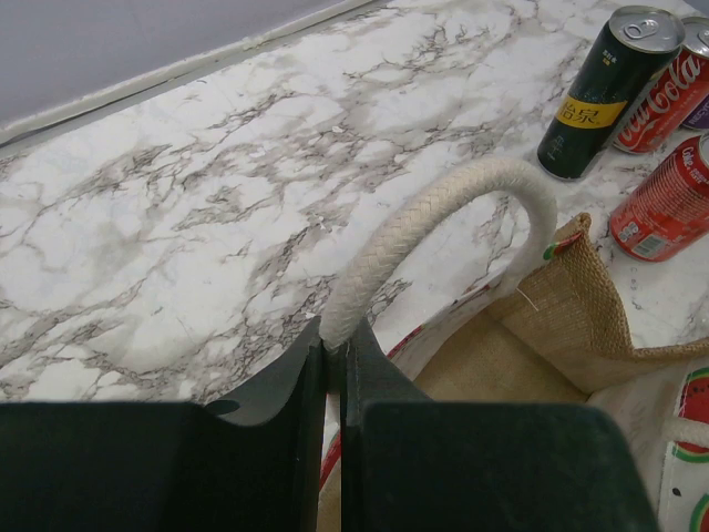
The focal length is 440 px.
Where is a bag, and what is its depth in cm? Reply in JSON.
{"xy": [540, 333], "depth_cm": 31.6}
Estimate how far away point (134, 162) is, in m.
0.427
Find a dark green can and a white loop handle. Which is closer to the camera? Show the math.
Dark green can: at (640, 38), depth ≈ 30.9 cm
White loop handle: at (517, 177), depth ≈ 11.4 cm
Compare the depths: 11.4 < 30.9
Closer to the camera: white loop handle
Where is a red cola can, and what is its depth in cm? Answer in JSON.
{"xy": [663, 216], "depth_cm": 34.5}
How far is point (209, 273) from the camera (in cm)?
37.8
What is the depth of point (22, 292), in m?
0.365
